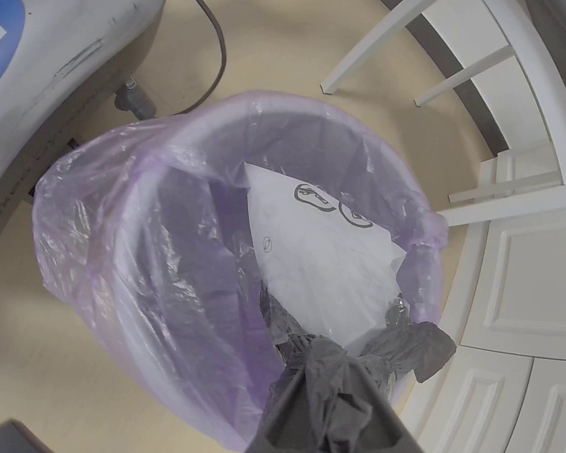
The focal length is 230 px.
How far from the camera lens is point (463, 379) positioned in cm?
34.0

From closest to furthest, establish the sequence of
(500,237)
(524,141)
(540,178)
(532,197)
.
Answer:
(532,197) → (540,178) → (500,237) → (524,141)

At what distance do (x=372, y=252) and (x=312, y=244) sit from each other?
3.0cm

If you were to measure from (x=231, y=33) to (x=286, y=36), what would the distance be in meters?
0.131

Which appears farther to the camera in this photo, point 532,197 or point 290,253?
point 532,197

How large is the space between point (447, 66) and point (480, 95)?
0.193 m

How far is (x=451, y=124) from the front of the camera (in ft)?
2.312

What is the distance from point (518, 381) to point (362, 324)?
1.597ft

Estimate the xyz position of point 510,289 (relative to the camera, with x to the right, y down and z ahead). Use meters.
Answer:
(0.522, 0.146, 0.368)

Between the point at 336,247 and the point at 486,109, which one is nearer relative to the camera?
the point at 336,247

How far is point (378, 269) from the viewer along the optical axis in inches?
3.98

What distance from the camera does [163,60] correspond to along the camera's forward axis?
1.151 feet

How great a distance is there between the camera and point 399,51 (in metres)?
0.640

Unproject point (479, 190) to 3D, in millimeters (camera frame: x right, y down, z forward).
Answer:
(557, -111, 517)

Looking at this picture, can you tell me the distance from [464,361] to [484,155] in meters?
0.918

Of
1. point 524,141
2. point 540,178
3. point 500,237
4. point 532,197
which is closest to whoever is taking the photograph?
point 532,197

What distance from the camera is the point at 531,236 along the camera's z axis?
0.387 metres

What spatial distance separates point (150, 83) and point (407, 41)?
0.908 m

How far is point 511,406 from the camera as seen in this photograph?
0.218 meters

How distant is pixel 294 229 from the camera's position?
10.8 centimetres

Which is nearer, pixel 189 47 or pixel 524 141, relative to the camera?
pixel 189 47

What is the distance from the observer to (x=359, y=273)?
98 mm

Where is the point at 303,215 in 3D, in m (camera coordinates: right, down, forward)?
(0.010, -0.005, 0.110)
